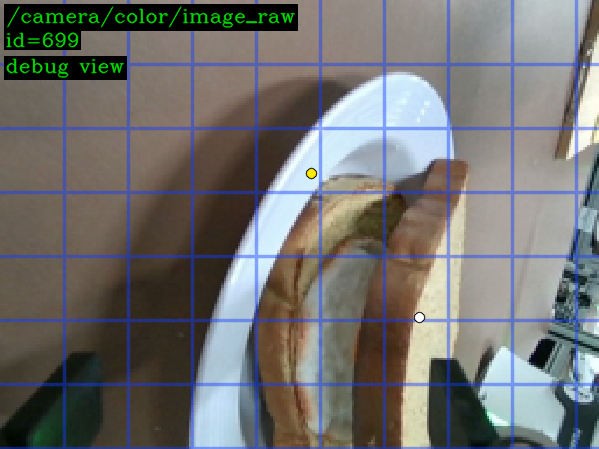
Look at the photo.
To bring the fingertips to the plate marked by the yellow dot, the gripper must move 1.4 cm right, 6.0 cm up and 4.5 cm forward.
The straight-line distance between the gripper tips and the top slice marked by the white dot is 7.4 cm.
